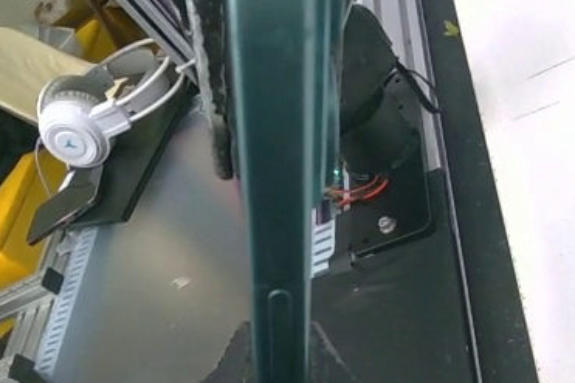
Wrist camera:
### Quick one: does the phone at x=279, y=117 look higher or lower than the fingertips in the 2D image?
higher

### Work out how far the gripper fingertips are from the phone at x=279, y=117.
3.7in

